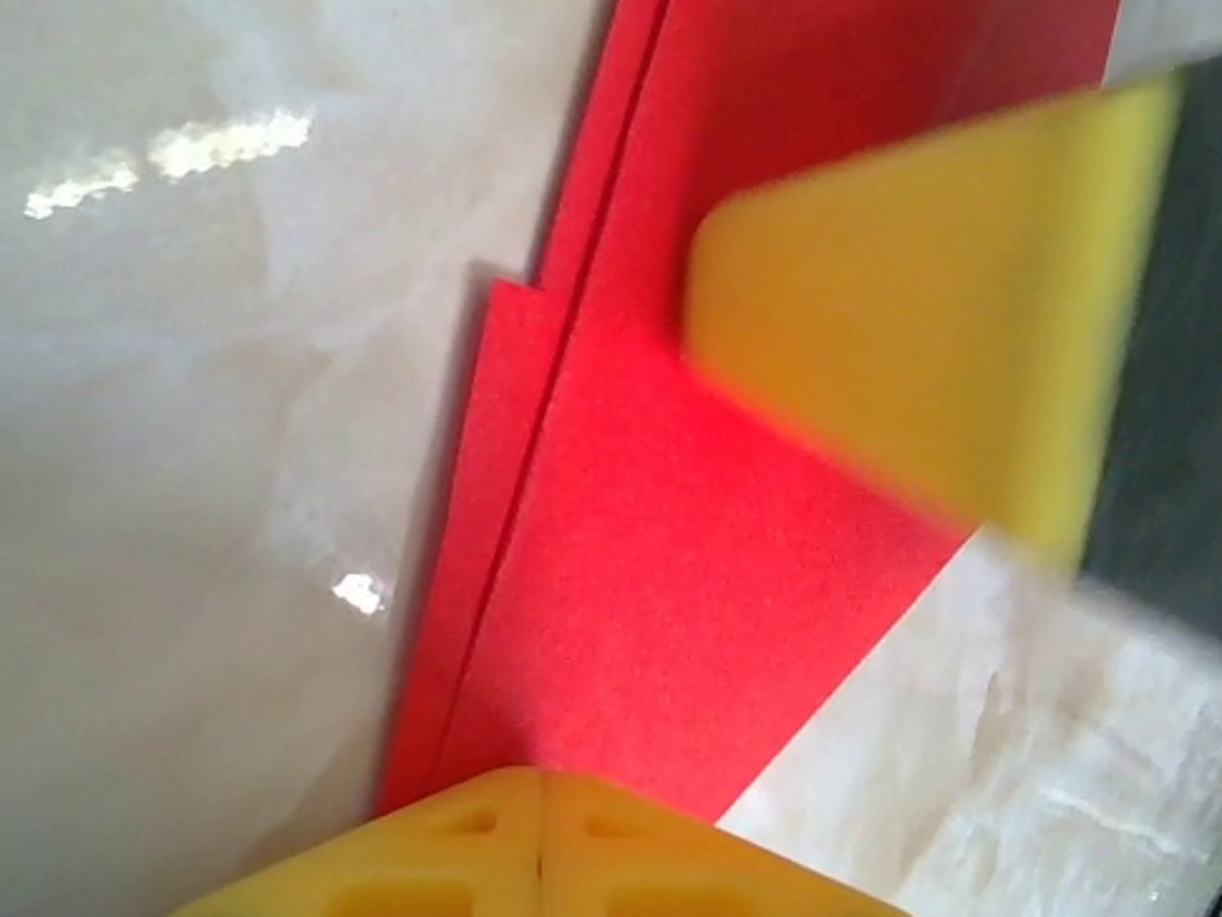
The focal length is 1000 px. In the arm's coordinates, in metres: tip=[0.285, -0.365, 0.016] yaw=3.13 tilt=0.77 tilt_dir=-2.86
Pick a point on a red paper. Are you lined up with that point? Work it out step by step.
Red paper: at (663, 580)
Where the gripper would land if lowered straight down: (519, 809)
Gap right in the picture ~ 0.019 m
Gap up in the picture ~ 0.020 m
Picture right, in the arm's axes = (cos(yaw), sin(yaw)) = (cos(3.13), sin(3.13)) = (-1.000, 0.012)
Picture up, in the arm's axes = (-sin(yaw), cos(yaw)) = (-0.012, -1.000)
Move = gap right * picture right + gap up * picture up = 0.019 * (-1.000, 0.012) + 0.020 * (-0.012, -1.000) = (-0.019, -0.020) m
Goal = tip + move = (0.285, -0.365) + (-0.019, -0.020) = (0.266, -0.385) m
Distance to move = sqrt((-0.019)**2 + (-0.020)**2) = 0.028 m
Lined up (within 0.02 m)? 0.028 >= 0.02, so no
